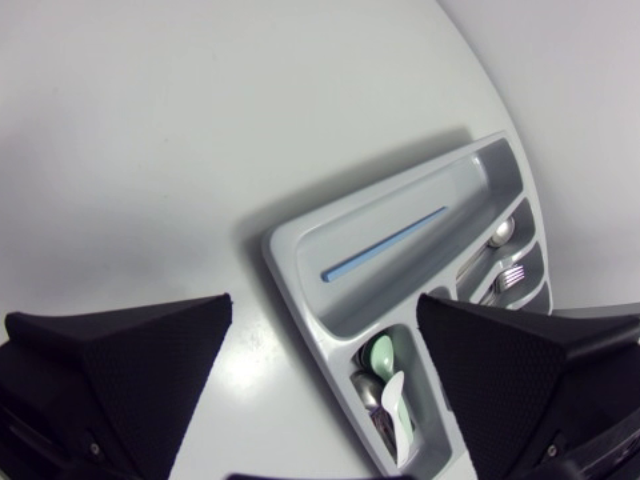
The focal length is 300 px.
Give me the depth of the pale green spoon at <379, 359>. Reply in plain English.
In this image, the depth of the pale green spoon at <379, 359> is roughly 21.6 cm.

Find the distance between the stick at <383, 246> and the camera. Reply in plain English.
The photo places the stick at <383, 246> at a depth of 25.3 cm.

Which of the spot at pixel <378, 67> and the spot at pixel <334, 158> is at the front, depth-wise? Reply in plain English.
Between the spot at pixel <378, 67> and the spot at pixel <334, 158>, the one that comes first in depth is the spot at pixel <334, 158>.

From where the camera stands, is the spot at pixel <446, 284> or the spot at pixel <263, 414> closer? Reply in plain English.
Comparing the spot at pixel <446, 284> with the spot at pixel <263, 414>, the nearer to the camera is the spot at pixel <263, 414>.

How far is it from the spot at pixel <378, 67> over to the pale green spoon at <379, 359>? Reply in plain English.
The spot at pixel <378, 67> and the pale green spoon at <379, 359> sit about 29.3 cm from each other.

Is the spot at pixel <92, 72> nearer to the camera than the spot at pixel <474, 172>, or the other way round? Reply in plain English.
Weighing the spot at pixel <474, 172> against the spot at pixel <92, 72> for camera distance, the nearer is the spot at pixel <92, 72>.

